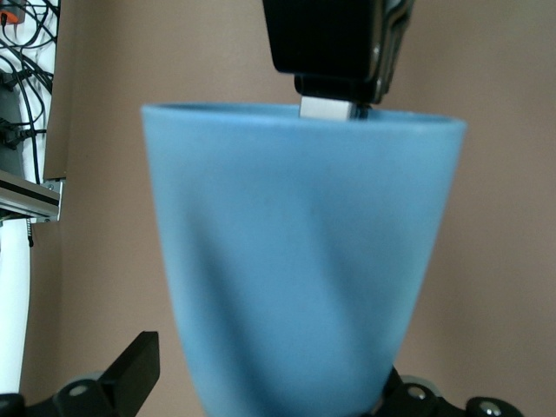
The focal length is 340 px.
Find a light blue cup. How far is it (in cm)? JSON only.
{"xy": [298, 223], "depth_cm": 10.7}
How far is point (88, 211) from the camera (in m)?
0.566
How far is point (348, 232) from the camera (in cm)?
11.0
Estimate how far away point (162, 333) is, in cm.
50.8
